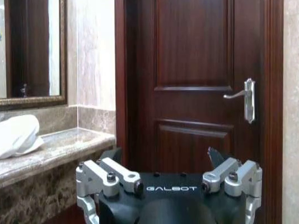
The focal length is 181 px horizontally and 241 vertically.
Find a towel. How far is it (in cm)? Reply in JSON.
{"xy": [11, 136], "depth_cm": 74.6}
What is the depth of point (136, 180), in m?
0.119
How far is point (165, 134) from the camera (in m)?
1.004
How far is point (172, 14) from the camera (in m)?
0.968
